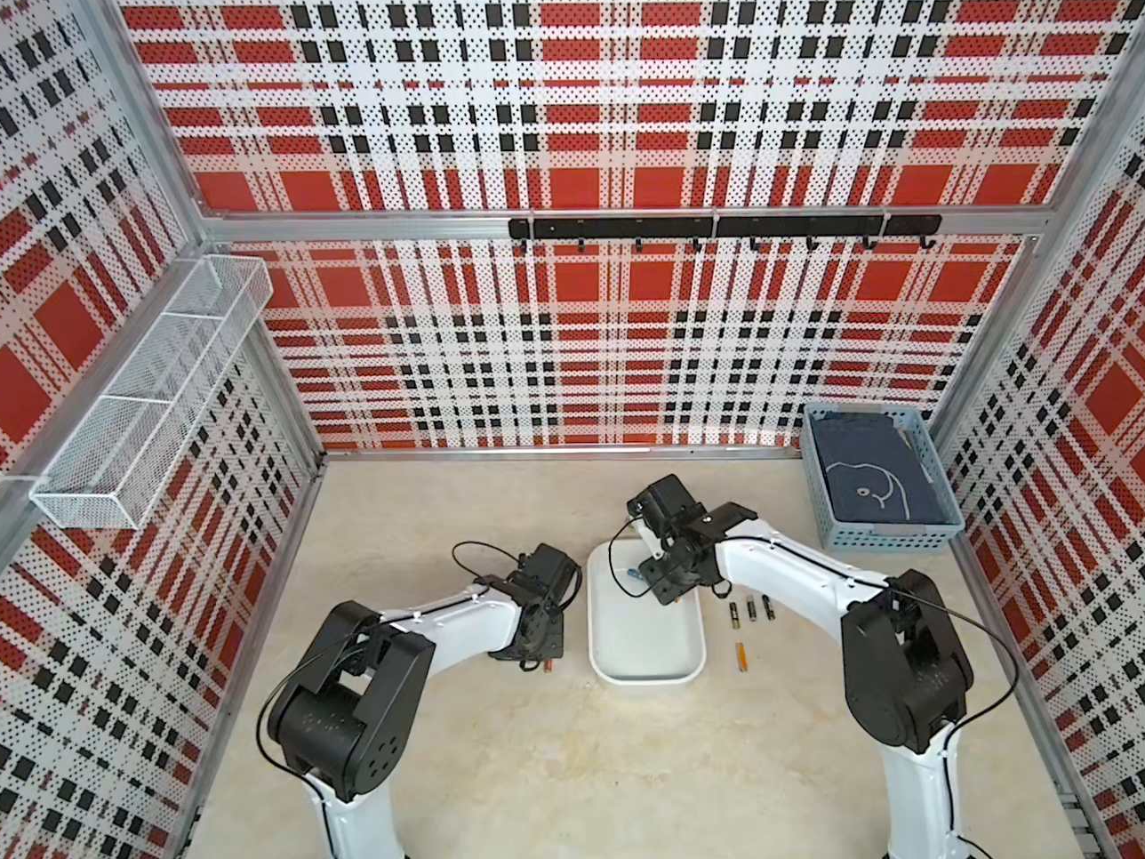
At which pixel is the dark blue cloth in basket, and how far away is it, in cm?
(872, 472), 108.5 cm
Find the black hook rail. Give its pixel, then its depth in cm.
(927, 226), 90.3 cm
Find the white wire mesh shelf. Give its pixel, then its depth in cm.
(108, 475), 69.4 cm
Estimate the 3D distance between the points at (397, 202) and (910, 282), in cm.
77.9
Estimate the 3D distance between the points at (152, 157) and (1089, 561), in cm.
133.4
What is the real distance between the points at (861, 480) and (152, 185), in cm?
110.5
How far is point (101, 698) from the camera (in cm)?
74.5
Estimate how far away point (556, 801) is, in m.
0.842
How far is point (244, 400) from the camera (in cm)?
106.6
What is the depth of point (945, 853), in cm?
62.2
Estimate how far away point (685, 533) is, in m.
0.723
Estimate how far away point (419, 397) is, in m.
1.202
